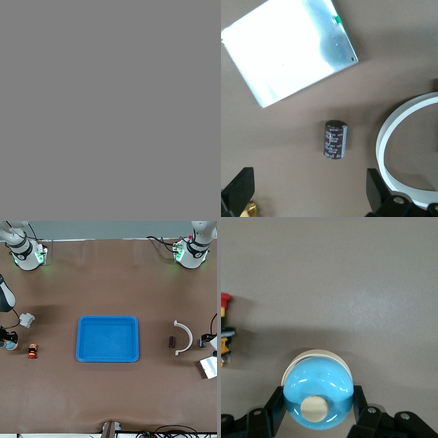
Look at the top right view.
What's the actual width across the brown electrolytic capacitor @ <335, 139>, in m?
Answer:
0.03 meters.
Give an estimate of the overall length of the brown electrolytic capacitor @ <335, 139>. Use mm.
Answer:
53 millimeters.
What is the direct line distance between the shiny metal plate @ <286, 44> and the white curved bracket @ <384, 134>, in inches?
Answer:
6 inches.
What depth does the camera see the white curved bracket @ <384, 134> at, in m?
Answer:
0.24 meters.
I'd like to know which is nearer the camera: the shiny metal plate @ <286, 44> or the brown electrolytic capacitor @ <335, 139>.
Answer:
The shiny metal plate.
